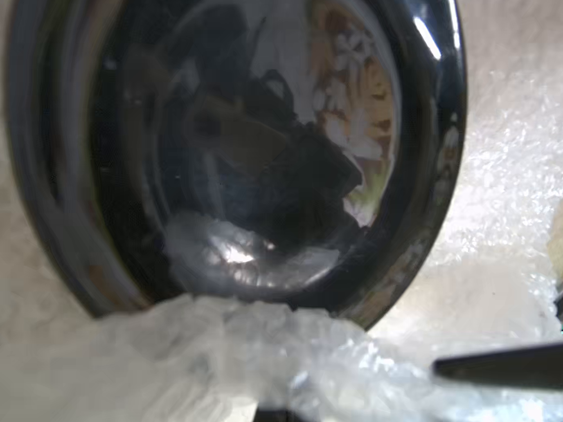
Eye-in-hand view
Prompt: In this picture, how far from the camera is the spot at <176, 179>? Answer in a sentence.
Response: From the look of it, the spot at <176, 179> is 0.083 m from the camera.

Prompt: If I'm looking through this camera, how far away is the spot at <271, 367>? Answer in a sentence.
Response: In this image, the depth of the spot at <271, 367> is roughly 0.089 m.

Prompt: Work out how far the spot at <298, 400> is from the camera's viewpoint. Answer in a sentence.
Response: The z-distance from the camera to the spot at <298, 400> is 0.073 m.

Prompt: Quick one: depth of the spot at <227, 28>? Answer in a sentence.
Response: The photo places the spot at <227, 28> at a depth of 0.079 m.

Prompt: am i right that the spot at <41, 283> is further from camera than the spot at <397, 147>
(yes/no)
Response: no

